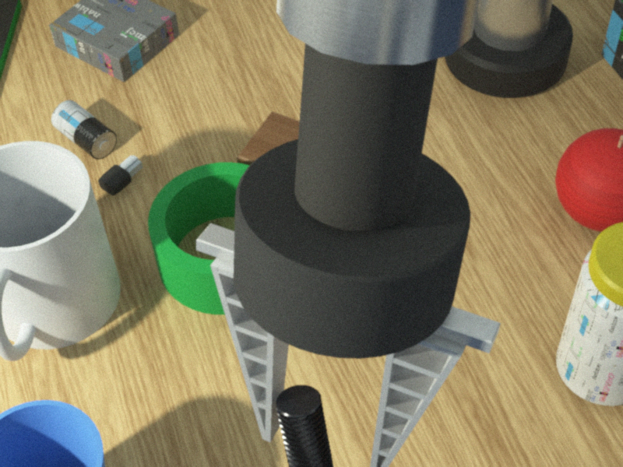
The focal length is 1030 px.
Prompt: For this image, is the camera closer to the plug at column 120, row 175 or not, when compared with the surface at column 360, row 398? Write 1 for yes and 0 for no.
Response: 0

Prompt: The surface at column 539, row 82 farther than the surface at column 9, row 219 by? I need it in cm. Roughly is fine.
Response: 11

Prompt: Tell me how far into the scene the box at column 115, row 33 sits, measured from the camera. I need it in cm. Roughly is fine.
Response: 86

